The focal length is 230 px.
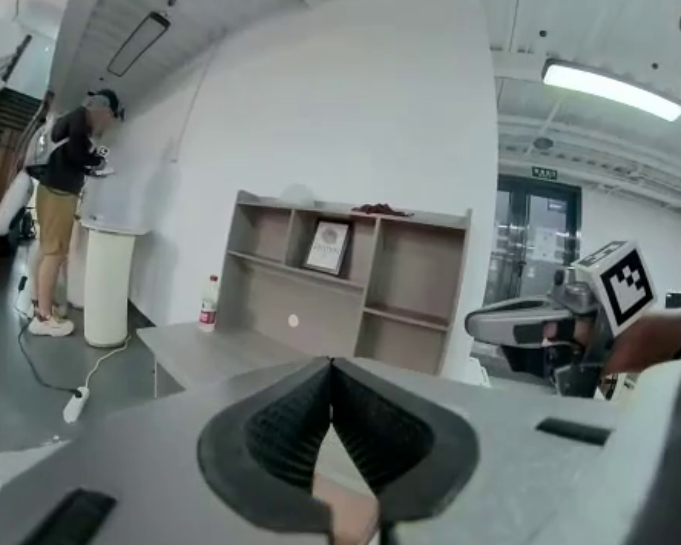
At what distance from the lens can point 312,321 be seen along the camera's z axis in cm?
89.1

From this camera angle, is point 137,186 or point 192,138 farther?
point 137,186

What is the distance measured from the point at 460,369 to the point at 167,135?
239.0 centimetres

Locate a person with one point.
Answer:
[71,203]

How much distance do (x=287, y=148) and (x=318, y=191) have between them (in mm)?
290

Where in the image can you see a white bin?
(108, 284)

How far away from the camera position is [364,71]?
2.640 feet

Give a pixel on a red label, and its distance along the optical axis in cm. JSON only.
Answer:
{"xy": [207, 317], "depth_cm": 82.8}

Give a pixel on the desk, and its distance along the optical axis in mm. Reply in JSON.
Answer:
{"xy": [215, 353], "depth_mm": 705}

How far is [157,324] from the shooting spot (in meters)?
1.339

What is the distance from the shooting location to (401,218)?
64.5cm

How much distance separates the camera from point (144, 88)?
1781mm

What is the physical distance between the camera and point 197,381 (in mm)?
535

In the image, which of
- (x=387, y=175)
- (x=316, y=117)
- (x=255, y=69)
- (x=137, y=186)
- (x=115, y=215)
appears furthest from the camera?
(x=115, y=215)

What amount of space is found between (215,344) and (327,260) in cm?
51.5

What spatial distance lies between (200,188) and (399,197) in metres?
1.143

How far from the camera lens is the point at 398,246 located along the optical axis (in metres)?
0.769

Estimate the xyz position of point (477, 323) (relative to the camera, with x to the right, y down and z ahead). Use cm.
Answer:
(14.2, 5.4, 22.3)

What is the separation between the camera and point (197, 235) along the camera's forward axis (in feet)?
3.833

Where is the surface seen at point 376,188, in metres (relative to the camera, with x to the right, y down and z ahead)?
(0.134, -0.304, 0.799)

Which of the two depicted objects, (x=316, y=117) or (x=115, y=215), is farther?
(x=115, y=215)
